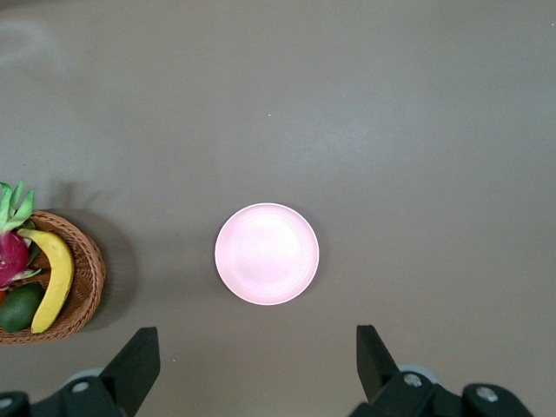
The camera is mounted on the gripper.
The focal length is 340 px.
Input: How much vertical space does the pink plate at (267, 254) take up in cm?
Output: I'd say 2.0 centimetres.
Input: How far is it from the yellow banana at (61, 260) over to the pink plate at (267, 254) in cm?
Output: Just about 37.8 centimetres.
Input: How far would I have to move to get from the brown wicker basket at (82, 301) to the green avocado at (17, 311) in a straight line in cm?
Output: roughly 10.2 centimetres
